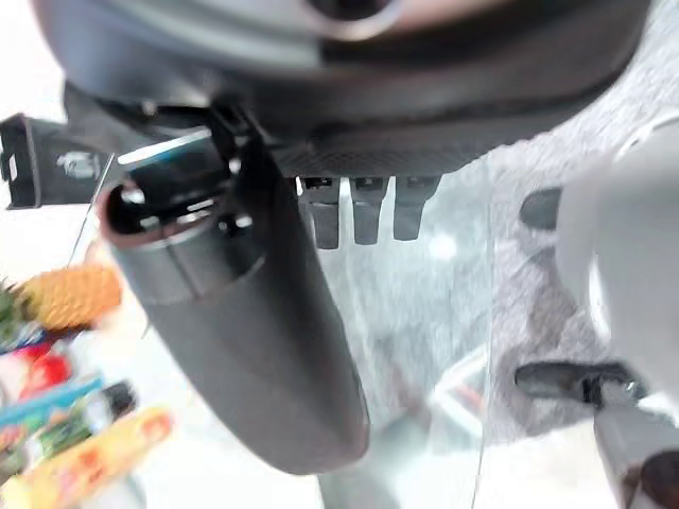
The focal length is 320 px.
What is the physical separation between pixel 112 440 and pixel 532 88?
2.226ft

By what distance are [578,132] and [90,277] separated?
33.30 inches

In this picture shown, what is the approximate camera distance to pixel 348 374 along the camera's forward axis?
0.311 feet

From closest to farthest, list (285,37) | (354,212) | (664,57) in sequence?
(285,37) < (354,212) < (664,57)

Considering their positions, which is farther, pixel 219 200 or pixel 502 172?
pixel 502 172

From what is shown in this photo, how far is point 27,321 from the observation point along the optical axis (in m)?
0.476

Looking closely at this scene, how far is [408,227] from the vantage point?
13.8cm

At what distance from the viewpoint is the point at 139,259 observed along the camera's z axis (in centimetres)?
5.3

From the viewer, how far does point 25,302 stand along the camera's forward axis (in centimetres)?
47.3

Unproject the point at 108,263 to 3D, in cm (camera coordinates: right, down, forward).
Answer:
(-40.9, -0.2, 57.7)

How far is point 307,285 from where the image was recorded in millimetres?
72

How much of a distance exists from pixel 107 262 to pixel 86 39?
2.149 ft

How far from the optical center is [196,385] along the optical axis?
7.5 centimetres

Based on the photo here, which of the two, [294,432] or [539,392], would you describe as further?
[539,392]

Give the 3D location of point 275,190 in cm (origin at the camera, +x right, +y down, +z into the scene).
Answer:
(-1.2, -1.5, 6.4)

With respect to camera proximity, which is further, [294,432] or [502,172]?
[502,172]

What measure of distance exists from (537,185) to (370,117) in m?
0.628

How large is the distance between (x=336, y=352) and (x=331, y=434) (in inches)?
1.11

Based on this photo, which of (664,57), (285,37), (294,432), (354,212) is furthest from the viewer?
(664,57)

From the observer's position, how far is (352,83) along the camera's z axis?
0.155 ft

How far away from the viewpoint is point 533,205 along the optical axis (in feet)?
1.832

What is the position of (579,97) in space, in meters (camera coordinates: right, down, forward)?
(0.041, -0.028, 0.054)

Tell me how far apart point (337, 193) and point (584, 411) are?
2.330 ft
